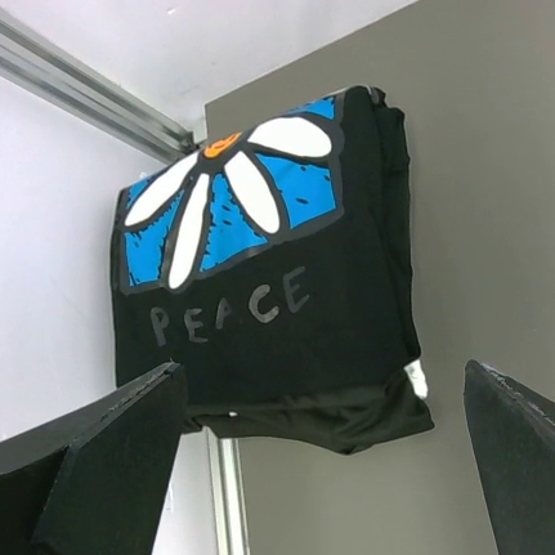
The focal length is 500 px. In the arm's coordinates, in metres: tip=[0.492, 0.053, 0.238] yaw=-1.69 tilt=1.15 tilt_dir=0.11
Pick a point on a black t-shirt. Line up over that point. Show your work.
Black t-shirt: pixel (263, 273)
Spot straight below the gripper: (469, 402)
Error right in the picture ≈ -0.114 m
Error up in the picture ≈ 0.084 m
Picture right, in the arm's axes = (cos(yaw), sin(yaw)) = (cos(-1.69), sin(-1.69)) = (-0.119, -0.993)
Picture up, in the arm's axes = (-sin(yaw), cos(yaw)) = (0.993, -0.119)
Move = error right × picture right + error up × picture up = -0.114 × (-0.119, -0.993) + 0.084 × (0.993, -0.119) = (0.097, 0.103) m
Target = tip + move = (0.492, 0.053) + (0.097, 0.103) = (0.589, 0.156) m
Length of the move = √(0.097² + 0.103²) = 0.141 m
Lined up already (within 0.02 m)? 0.141 ≥ 0.02, so no
